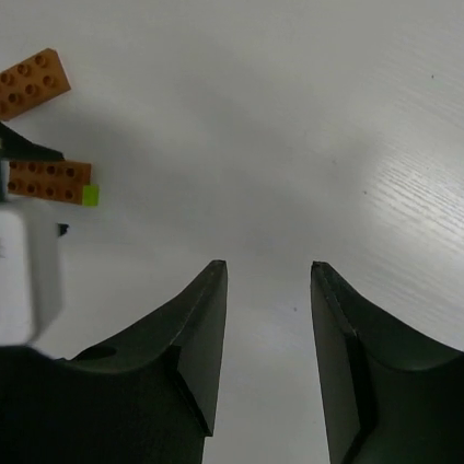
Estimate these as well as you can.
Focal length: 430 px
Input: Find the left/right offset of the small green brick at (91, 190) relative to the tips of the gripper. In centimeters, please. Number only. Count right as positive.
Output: -13.4
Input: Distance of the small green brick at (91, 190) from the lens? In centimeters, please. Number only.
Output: 32.0
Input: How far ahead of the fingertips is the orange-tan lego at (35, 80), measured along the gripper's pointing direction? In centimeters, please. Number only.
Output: 20.0
